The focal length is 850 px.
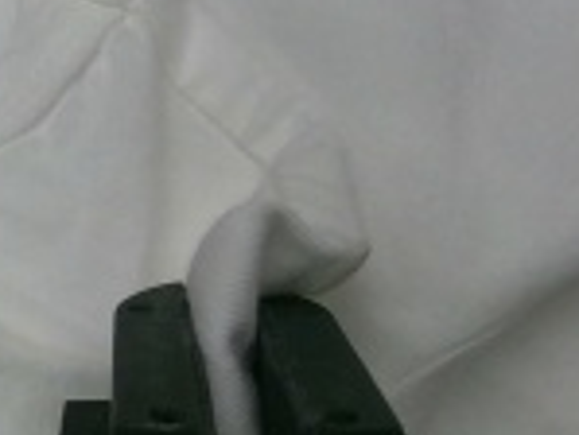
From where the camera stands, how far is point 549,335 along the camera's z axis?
10.4 cm

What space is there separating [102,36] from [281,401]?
0.235ft

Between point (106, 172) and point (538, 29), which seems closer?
point (106, 172)

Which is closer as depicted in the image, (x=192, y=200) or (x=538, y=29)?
(x=192, y=200)

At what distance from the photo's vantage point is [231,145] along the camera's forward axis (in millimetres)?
119

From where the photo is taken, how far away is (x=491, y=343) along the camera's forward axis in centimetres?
10.2

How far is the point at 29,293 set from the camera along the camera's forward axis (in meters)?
0.10

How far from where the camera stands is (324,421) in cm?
7.4

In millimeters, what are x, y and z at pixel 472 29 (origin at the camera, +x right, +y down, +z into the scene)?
(28, -29, 143)

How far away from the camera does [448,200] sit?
117 millimetres

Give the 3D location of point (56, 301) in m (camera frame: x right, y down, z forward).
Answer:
(-0.028, 0.010, 0.097)

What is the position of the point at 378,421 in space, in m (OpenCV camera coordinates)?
(0.008, 0.018, 0.075)

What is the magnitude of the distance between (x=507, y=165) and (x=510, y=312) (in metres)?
0.03

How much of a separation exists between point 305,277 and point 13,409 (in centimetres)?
3.7

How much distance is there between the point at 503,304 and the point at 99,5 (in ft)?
0.25

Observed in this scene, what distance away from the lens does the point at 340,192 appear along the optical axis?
0.11 meters

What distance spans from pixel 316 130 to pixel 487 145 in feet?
0.08

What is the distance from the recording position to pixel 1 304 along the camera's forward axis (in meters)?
0.10

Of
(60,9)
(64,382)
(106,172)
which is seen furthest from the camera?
(60,9)

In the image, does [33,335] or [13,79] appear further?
[13,79]

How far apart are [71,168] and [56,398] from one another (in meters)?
0.03

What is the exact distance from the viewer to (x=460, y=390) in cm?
10.0

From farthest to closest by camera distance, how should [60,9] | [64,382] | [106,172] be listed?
[60,9] → [106,172] → [64,382]
